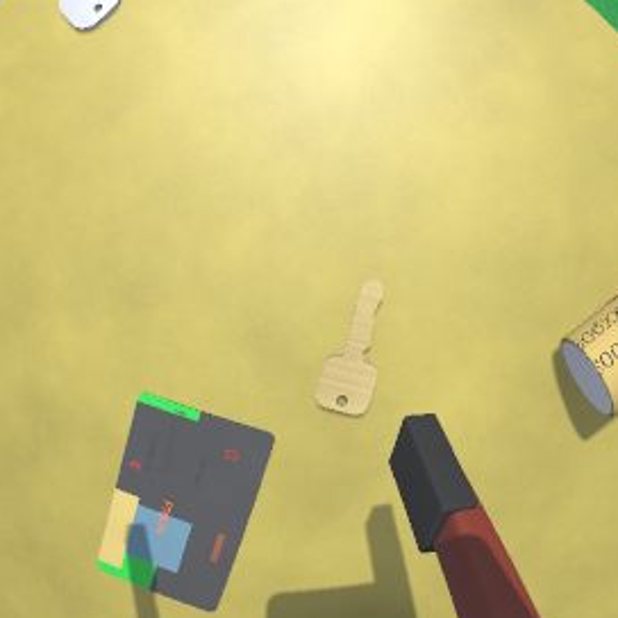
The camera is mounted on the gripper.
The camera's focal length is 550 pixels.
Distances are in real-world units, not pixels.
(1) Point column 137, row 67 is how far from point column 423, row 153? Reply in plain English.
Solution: distance from point column 423, row 153 to point column 137, row 67 is roughly 11.5 centimetres
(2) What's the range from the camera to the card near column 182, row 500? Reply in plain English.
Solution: The card near column 182, row 500 appears at a camera distance of 20.0 centimetres.
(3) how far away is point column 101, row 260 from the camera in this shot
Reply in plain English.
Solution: Along the camera's viewing axis, point column 101, row 260 is 19.7 centimetres out.
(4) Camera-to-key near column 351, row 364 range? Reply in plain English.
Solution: The distance between the lens and the key near column 351, row 364 is 19.0 centimetres.
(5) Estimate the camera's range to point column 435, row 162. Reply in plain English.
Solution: Point column 435, row 162 lies at roughly 18.7 centimetres from the camera.
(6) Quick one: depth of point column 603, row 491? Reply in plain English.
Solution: Seen from the camera, point column 603, row 491 lies at a depth of 19.2 centimetres.
